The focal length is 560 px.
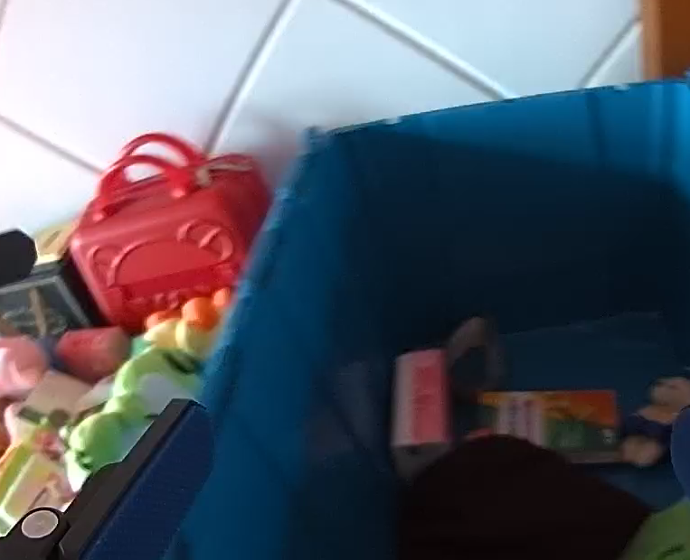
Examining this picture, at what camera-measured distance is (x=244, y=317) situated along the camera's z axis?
0.34 meters

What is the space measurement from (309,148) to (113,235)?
354 millimetres

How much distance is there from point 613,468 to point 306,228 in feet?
1.22

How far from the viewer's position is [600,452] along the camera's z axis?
47.8cm

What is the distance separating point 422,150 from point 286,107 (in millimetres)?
305

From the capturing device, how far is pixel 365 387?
1.659ft

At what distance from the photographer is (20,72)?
74.8cm

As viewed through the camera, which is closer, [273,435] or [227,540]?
[227,540]

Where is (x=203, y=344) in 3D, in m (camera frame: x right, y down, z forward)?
(-0.173, 0.079, 0.662)

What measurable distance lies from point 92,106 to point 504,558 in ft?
2.67

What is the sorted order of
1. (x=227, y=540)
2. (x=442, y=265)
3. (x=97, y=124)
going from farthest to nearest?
(x=97, y=124) → (x=442, y=265) → (x=227, y=540)

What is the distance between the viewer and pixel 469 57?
716 millimetres

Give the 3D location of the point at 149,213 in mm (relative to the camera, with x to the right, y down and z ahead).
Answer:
(-262, -83, 706)

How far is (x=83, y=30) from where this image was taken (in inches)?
27.90

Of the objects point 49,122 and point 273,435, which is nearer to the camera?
point 273,435

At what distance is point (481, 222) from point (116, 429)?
1.437 ft

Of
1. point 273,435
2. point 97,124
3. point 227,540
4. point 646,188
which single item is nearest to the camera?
point 227,540

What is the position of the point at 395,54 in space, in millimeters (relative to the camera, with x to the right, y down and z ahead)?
(63, -310, 722)

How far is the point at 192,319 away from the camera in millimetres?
661

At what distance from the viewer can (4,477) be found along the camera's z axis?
0.55 m

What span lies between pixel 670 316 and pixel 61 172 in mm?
938

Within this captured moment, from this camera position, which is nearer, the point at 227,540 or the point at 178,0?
the point at 227,540

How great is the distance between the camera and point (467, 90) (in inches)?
29.42
